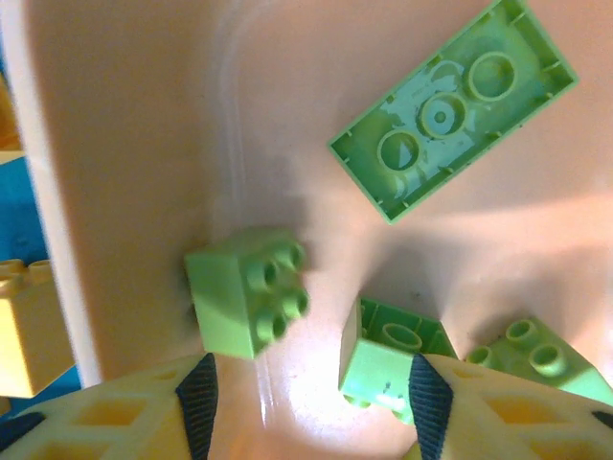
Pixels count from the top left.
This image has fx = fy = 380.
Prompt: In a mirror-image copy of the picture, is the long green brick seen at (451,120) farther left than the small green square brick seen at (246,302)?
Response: yes

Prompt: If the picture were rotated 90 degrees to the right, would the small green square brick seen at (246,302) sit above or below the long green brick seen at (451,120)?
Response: above

